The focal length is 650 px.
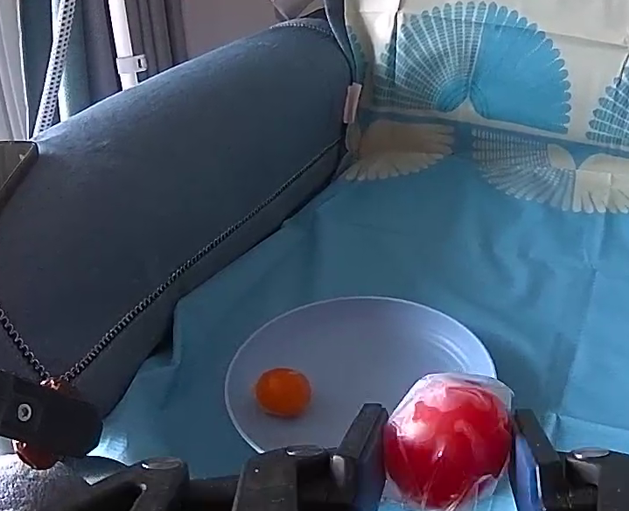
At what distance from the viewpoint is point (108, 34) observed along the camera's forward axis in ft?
3.485

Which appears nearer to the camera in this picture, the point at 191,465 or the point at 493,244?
the point at 191,465

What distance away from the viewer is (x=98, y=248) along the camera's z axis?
1.636 ft

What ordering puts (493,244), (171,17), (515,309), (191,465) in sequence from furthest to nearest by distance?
1. (171,17)
2. (493,244)
3. (515,309)
4. (191,465)

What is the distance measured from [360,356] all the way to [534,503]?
419 millimetres

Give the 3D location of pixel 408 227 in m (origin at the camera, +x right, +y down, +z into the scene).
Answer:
(0.100, -0.031, 0.698)

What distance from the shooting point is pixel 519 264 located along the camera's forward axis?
61.5 cm

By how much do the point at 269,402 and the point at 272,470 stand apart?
37.2cm

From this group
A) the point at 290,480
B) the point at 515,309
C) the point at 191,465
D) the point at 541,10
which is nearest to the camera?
the point at 290,480

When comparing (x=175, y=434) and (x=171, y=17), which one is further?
(x=171, y=17)

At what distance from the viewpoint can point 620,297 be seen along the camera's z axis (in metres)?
0.551

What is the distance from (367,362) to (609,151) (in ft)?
1.508

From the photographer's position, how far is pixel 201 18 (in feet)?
3.979

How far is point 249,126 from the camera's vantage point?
687mm

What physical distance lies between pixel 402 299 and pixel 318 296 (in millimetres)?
77

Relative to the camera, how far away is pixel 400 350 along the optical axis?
51.0 cm

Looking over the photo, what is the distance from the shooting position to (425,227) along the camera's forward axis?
690 millimetres

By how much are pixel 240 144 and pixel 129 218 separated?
0.175 meters

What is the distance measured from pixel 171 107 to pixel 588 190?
480mm

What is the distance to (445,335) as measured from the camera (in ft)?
1.659

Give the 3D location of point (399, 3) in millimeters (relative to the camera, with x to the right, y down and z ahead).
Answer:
(101, -331, 813)

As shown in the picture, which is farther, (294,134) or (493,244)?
(294,134)

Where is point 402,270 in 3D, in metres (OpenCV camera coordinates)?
(0.084, 0.015, 0.624)
